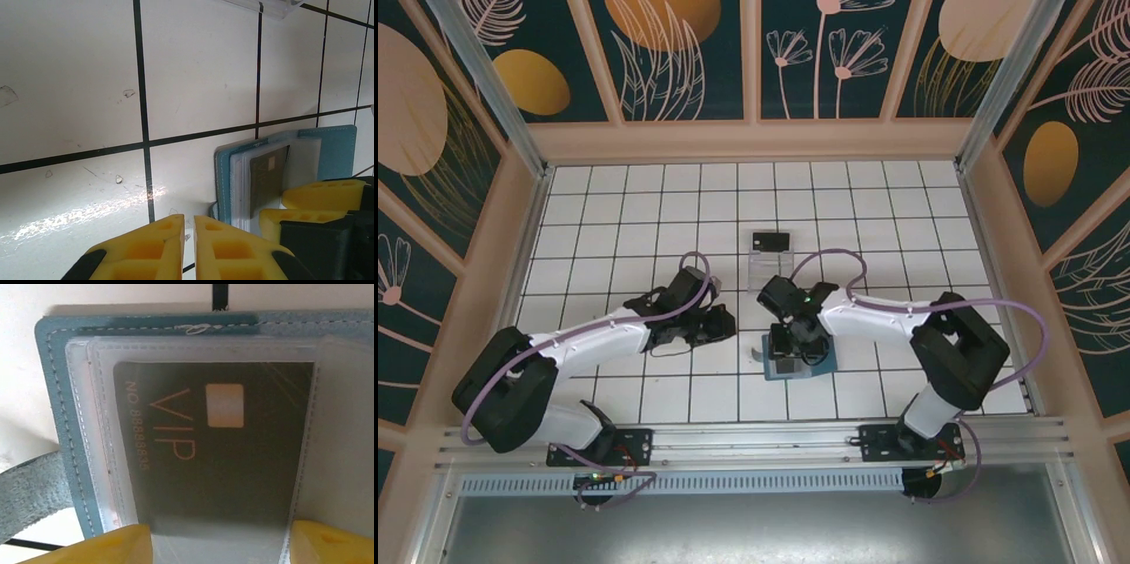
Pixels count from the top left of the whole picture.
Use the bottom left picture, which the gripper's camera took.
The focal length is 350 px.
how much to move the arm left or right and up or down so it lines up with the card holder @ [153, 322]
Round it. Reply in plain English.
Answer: The offset is 2 centimetres left and 5 centimetres up.
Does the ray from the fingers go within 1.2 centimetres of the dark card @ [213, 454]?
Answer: no
